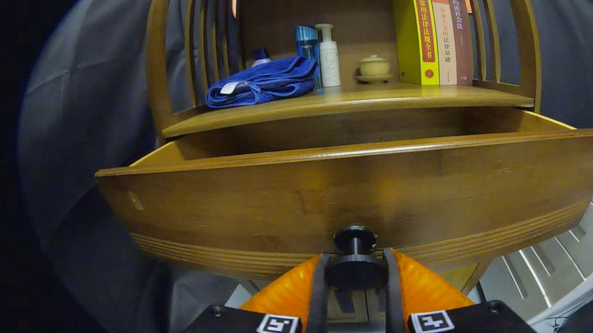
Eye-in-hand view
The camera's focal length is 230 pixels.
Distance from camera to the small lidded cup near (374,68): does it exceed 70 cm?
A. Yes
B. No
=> B
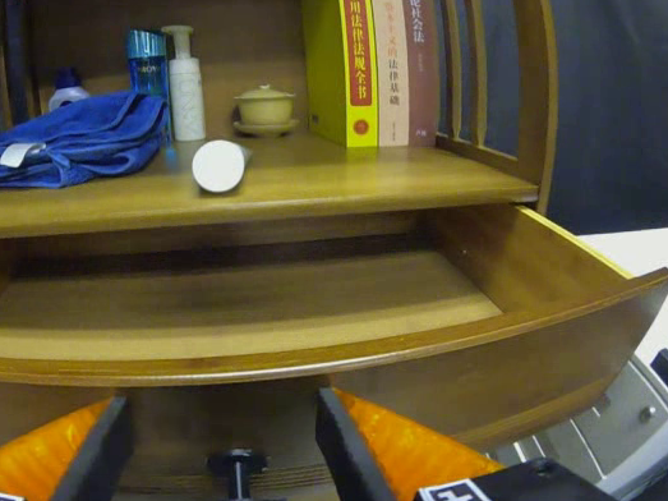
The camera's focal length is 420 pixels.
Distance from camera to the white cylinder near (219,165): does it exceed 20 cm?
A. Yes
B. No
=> A
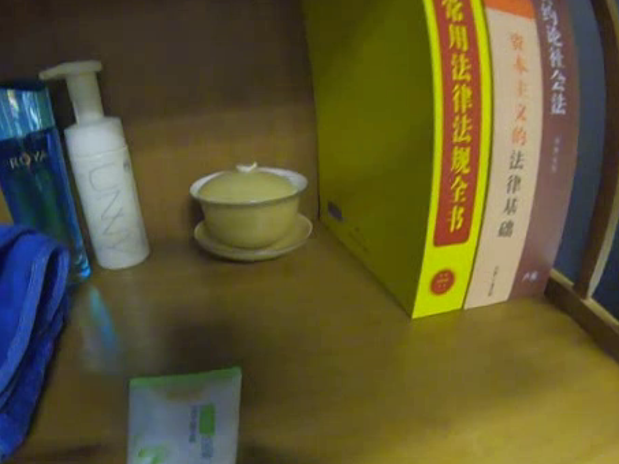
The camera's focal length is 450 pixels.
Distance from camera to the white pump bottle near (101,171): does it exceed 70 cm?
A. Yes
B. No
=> B
